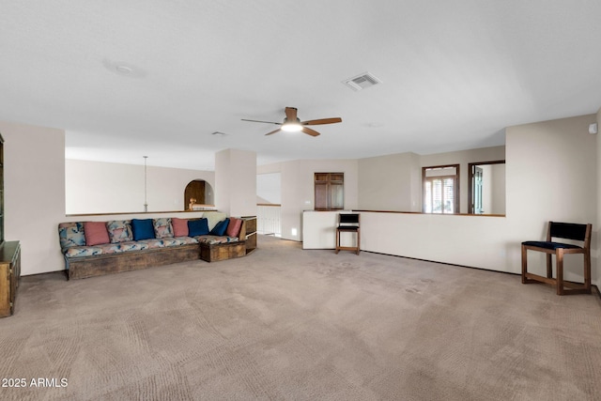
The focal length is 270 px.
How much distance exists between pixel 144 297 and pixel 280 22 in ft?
10.9

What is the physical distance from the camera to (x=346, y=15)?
171cm

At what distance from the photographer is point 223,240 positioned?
17.2ft

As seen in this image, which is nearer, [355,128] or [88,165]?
[355,128]

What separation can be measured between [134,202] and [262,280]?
695 cm

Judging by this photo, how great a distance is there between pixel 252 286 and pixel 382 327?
184 centimetres

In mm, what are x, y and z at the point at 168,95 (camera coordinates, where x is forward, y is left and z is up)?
(3023, 1484, 1183)

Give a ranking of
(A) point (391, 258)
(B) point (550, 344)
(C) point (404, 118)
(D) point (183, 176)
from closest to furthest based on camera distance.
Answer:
(B) point (550, 344)
(C) point (404, 118)
(A) point (391, 258)
(D) point (183, 176)

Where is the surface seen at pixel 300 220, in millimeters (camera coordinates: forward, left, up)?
(7637, -13, -560)

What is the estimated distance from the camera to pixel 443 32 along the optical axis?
6.18ft

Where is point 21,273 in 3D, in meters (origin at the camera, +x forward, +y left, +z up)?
(4.15, 4.32, -1.13)

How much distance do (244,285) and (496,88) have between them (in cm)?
380

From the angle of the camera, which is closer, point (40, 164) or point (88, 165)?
point (40, 164)

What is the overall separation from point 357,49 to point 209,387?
2.61 metres

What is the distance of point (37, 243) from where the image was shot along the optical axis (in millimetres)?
4250

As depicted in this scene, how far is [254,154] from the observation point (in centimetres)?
648

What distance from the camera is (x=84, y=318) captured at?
8.86ft

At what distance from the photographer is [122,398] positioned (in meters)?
1.63

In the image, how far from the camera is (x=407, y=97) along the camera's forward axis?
10.1ft

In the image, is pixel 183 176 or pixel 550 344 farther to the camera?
pixel 183 176

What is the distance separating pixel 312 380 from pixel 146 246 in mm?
3966

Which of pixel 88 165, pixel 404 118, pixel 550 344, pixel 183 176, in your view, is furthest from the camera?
pixel 183 176

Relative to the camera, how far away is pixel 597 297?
3.28 m
